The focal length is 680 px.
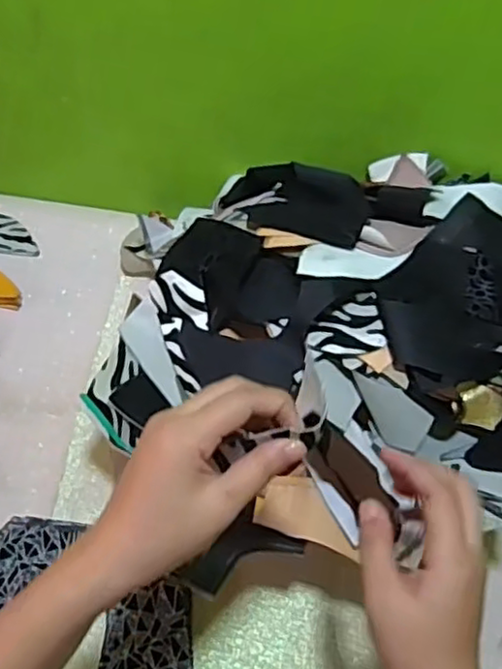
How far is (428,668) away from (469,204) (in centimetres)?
38.2

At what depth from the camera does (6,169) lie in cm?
75.7

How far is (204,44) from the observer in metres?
0.605

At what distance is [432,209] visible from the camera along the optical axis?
60.8 cm

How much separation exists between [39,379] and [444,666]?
0.472 m

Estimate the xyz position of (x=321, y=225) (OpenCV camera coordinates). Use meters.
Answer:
(0.053, -0.086, 0.558)

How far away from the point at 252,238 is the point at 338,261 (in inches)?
2.73

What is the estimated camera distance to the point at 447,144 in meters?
0.675

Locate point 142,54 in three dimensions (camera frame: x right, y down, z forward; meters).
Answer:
(-0.101, -0.253, 0.619)

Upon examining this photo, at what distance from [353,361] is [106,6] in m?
0.372

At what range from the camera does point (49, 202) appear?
2.594ft

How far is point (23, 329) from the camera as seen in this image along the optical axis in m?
0.698

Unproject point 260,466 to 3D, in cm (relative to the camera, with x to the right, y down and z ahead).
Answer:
(0.3, 6.6, 33.2)

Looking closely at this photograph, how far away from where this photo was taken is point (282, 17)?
0.585 m

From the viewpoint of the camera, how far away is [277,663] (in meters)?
0.553

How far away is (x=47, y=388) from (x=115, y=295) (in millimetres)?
129

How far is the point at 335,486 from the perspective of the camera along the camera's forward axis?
0.480m

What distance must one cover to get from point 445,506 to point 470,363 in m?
0.203
